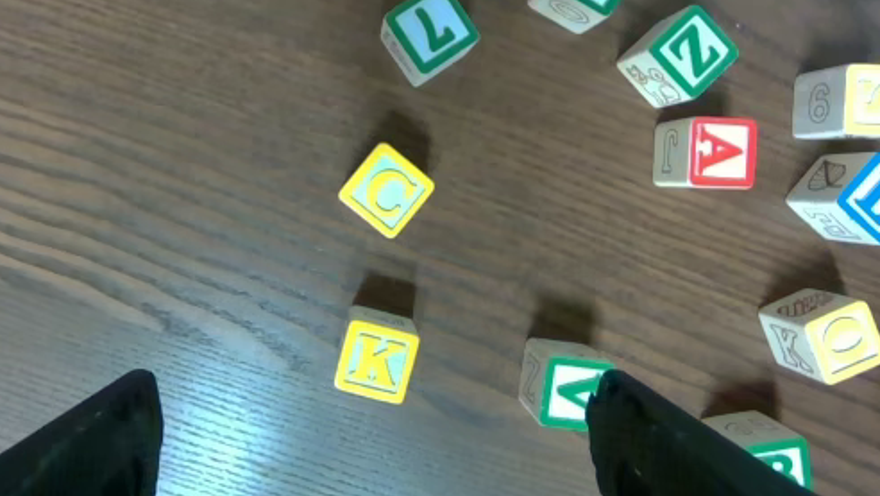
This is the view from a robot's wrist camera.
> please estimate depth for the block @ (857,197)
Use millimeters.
It's 249 millimeters away.
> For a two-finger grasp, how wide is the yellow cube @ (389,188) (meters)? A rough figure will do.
About 0.03 meters, judging by the image.
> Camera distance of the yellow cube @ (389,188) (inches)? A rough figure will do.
Maybe 9 inches.
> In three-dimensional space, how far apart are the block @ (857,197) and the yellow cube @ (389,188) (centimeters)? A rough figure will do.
That's roughly 20 centimeters.
